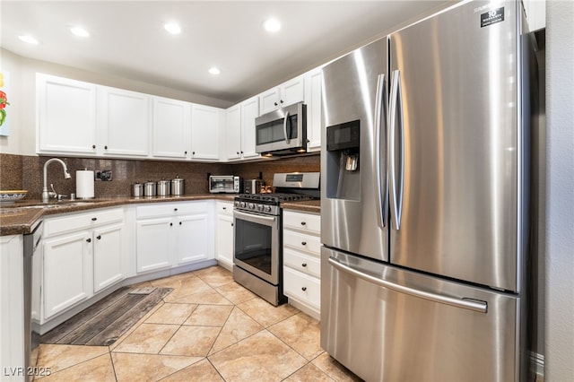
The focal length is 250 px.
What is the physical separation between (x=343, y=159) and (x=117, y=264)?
2.46m

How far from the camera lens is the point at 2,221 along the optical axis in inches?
44.0

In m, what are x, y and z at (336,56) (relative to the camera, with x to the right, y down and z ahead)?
(0.53, -1.42, 2.63)

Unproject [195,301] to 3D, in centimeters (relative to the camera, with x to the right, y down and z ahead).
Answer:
(-86, 105, 236)

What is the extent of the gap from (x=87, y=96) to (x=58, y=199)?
45.4 inches

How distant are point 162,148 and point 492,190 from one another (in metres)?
3.34

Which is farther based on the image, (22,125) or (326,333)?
(22,125)

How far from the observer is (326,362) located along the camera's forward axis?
1.56 metres

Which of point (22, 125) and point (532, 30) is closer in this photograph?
point (532, 30)

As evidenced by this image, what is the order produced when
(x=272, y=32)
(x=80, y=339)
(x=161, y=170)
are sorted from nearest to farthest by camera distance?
(x=80, y=339) → (x=272, y=32) → (x=161, y=170)

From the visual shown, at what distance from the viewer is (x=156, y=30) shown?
85.1 inches

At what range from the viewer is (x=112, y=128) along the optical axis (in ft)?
9.40

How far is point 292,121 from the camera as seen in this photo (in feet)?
8.46

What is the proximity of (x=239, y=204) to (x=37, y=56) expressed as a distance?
2.65 meters

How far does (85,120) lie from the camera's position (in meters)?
2.70

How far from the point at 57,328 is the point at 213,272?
148 cm

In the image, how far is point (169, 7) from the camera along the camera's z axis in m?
1.88

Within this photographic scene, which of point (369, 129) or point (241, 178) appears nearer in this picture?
point (369, 129)

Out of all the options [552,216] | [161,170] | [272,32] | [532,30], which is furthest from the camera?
[161,170]

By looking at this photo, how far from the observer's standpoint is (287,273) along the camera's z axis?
7.14 ft

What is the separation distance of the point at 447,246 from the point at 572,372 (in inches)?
23.8

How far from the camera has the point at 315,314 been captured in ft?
6.72

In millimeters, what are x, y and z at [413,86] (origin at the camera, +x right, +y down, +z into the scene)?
(564, -464, 1106)
